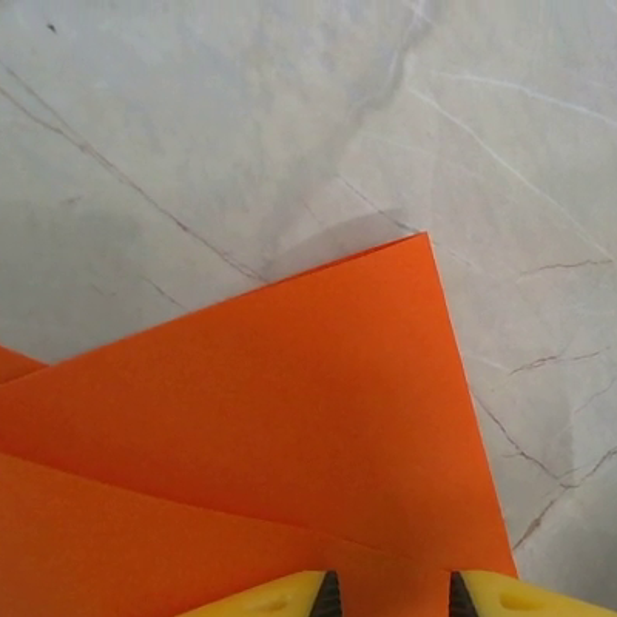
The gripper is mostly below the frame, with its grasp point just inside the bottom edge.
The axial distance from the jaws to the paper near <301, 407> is 0.009 meters.
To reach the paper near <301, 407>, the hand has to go left.
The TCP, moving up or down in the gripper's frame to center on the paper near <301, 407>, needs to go 0.029 meters up.
